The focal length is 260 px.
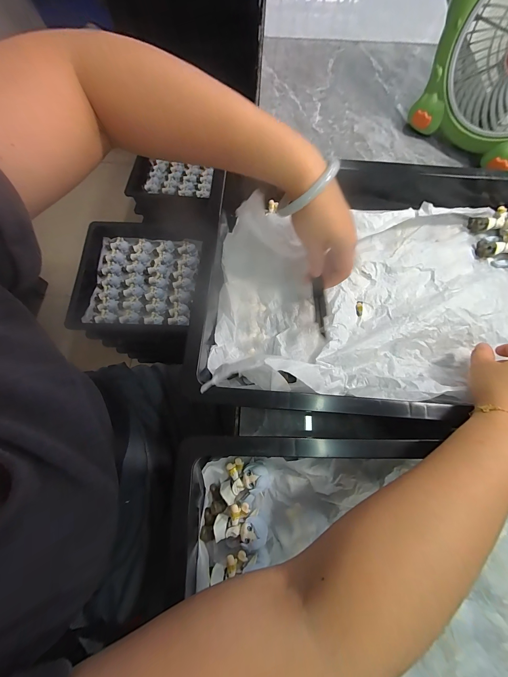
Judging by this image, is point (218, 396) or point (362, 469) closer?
point (218, 396)

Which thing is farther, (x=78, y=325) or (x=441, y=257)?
(x=78, y=325)

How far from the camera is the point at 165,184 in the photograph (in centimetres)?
102.4

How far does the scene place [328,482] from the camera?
0.275 meters

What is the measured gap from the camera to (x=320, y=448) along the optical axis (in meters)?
0.234

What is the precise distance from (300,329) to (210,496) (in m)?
0.209

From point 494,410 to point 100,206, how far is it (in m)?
1.707

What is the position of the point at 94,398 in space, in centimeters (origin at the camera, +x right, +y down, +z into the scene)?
(-16.0, 6.0, 26.5)

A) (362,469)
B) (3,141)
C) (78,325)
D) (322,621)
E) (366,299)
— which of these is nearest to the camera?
(322,621)

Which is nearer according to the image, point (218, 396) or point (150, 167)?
point (218, 396)

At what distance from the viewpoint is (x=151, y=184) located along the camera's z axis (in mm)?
1017

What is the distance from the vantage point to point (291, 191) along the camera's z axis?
243 millimetres

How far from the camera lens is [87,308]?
2.246ft

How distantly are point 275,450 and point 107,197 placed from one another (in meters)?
1.619

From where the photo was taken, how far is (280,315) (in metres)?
0.329

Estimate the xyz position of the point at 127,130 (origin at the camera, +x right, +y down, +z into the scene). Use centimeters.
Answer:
(-10.7, -17.6, 22.2)

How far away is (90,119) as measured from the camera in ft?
0.675

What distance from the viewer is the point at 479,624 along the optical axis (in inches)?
9.55

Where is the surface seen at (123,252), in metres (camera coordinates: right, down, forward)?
(-0.371, -0.245, 0.746)

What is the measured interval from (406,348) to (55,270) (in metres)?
1.562

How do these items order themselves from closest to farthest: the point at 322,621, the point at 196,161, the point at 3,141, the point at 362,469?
the point at 322,621 < the point at 3,141 < the point at 196,161 < the point at 362,469

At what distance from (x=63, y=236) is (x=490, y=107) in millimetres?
1627

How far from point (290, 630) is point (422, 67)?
83.2cm
